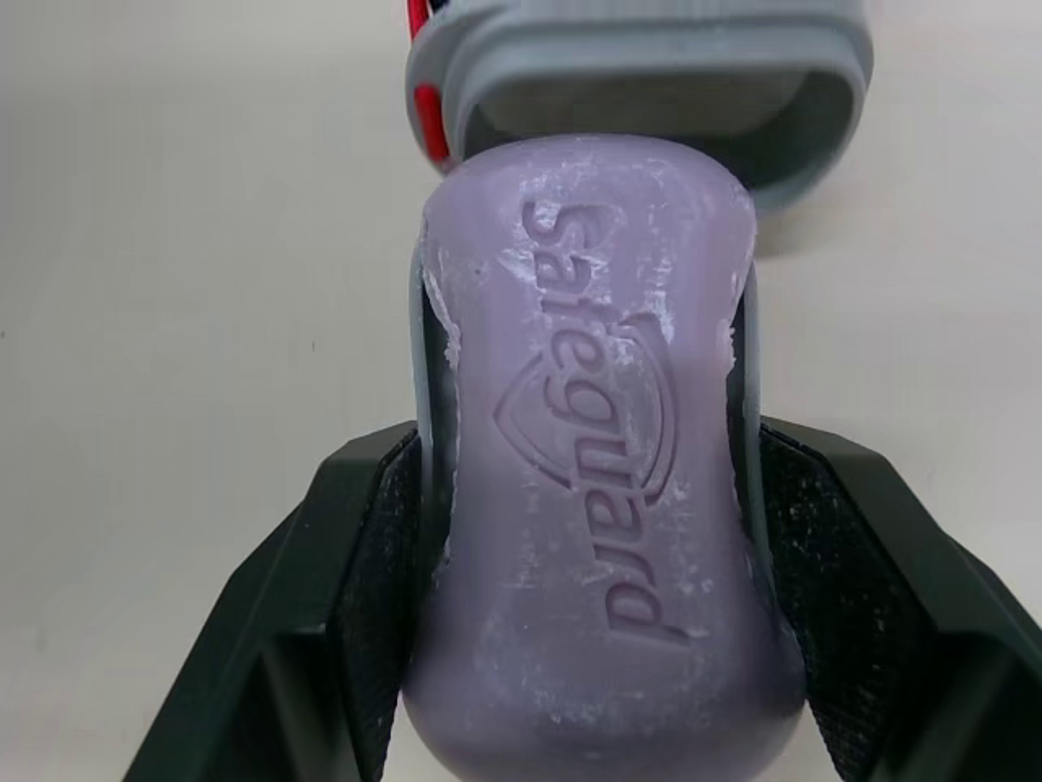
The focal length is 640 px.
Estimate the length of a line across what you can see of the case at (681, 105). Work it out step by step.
Physical size ≈ 6.2 cm
Edges: (407, 105), (862, 105)
Size in the image = 862 - 407 = 455 px
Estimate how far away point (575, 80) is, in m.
0.079
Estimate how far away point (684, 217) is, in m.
0.079
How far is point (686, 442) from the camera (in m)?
0.073
